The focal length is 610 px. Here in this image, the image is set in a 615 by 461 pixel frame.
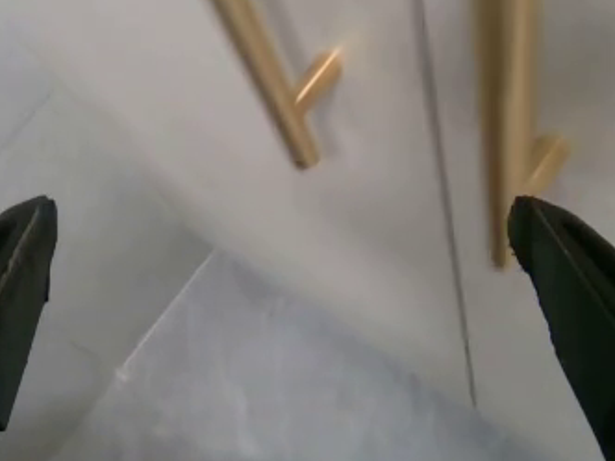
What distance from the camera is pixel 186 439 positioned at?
1.01m

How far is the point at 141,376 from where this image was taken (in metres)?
1.09

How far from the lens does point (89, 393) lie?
3.351 ft

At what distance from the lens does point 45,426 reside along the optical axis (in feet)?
3.16

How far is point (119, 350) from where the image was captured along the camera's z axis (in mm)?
1030

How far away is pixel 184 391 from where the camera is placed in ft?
3.44

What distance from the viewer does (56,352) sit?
2.998 feet

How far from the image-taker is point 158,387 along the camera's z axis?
106.9cm
